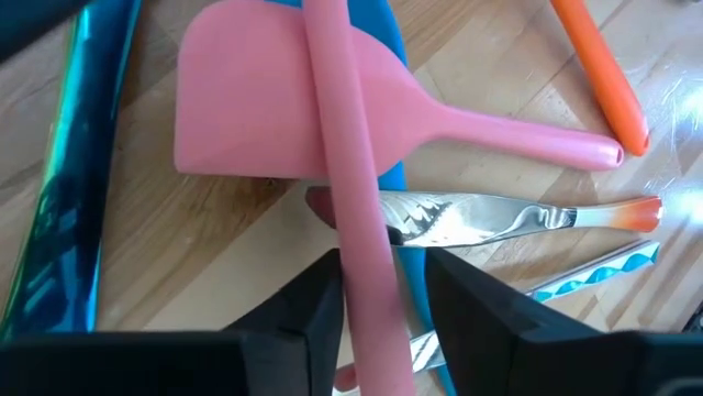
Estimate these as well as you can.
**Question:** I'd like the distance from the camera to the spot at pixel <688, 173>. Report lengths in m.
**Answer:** 0.225 m

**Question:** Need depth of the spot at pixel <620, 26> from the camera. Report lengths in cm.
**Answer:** 15.7 cm

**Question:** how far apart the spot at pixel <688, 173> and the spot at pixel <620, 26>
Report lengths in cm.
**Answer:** 13.0 cm

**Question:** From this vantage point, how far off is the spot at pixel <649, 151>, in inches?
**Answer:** 7.7 in

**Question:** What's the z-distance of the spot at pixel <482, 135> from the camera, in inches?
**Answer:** 4.5 in

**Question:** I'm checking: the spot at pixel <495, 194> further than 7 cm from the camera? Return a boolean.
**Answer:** True

